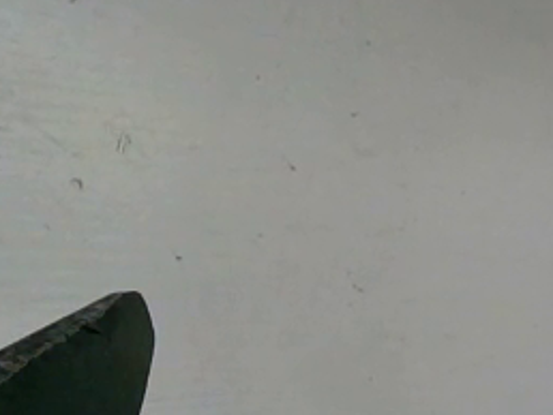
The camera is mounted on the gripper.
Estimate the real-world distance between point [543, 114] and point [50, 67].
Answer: Roughly 24.9 centimetres in a straight line.
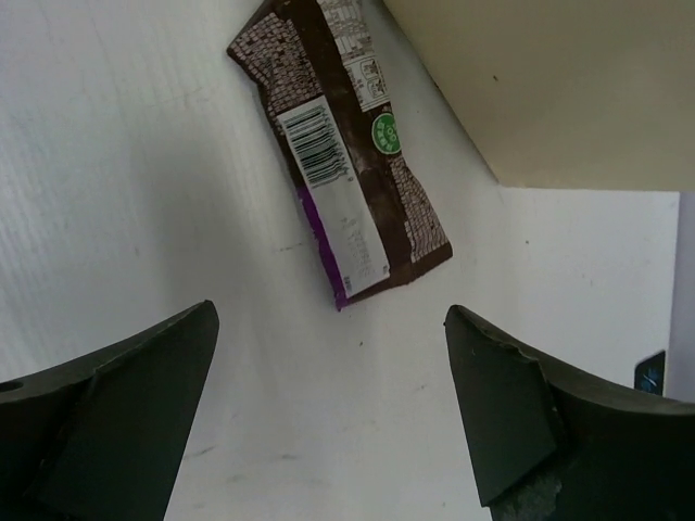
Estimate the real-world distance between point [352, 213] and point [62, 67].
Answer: Roughly 11.0 centimetres in a straight line.
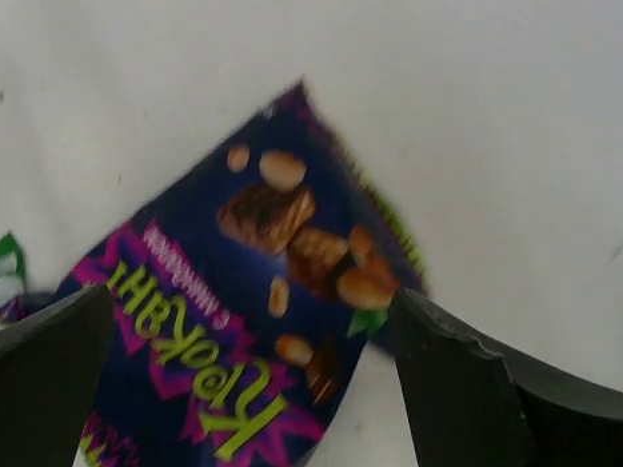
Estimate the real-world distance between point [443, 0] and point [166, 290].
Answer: Roughly 28.2 centimetres in a straight line.
